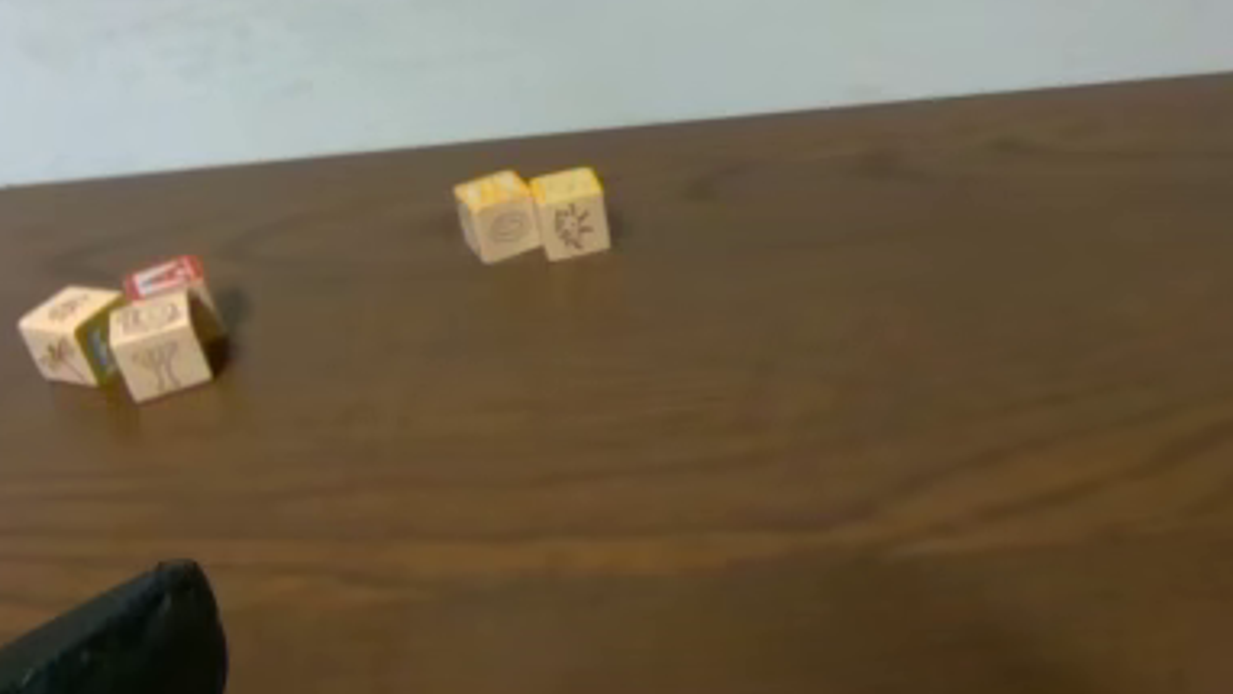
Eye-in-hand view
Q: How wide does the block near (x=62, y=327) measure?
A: ~34 mm
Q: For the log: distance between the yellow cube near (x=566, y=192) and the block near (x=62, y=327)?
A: ~210 mm
